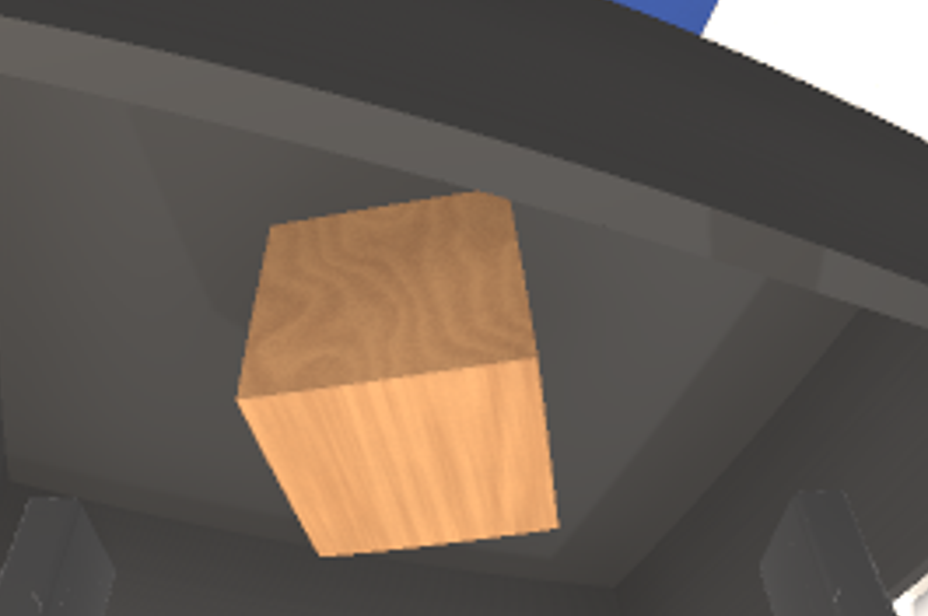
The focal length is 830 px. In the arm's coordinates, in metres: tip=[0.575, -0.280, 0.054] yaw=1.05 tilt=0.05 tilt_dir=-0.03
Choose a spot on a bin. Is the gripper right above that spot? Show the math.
Bin: pixel (138, 239)
Going straight down, the gripper lands at: (432, 420)
Gap right in the picture ≈ -0.060 m
Gap up in the picture ≈ 0.002 m
Picture right, in the arm's axes = (cos(yaw), sin(yaw)) = (cos(1.05), sin(1.05)) = (0.498, 0.867)
Picture up, in the arm's axes = (-sin(yaw), cos(yaw)) = (-0.867, 0.498)
Move = gap right * picture right + gap up * picture up = -0.060 * (0.498, 0.867) + 0.002 * (-0.867, 0.498) = (-0.032, -0.051) m
New position = tip + move = (0.575, -0.280) + (-0.032, -0.051) = (0.543, -0.331) m
Length of the move = sqrt((-0.032)^2 + (-0.051)^2) = 0.060 m
Lined up (within 0.02 m)? 0.060 >= 0.02, so no
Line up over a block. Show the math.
Block: pixel (400, 376)
Going straight down, the gripper lands at: (432, 420)
Gap right in the picture ≈ -0.004 m
Gap up in the picture ≈ 0.009 m
Picture right, in the arm's axes = (cos(yaw), sin(yaw)) = (cos(1.05), sin(1.05)) = (0.498, 0.867)
Picture up, in the arm's axes = (-sin(yaw), cos(yaw)) = (-0.867, 0.498)
Move = gap right * picture right + gap up * picture up = -0.004 * (0.498, 0.867) + 0.009 * (-0.867, 0.498) = (-0.010, 0.001) m
New position = tip + move = (0.575, -0.280) + (-0.010, 0.001) = (0.565, -0.279) m
Length of the move = sqrt((-0.010)^2 + 0.001^2) = 0.010 m
Already lined up (within 0.02 m)? 0.010 < 0.02, so yes
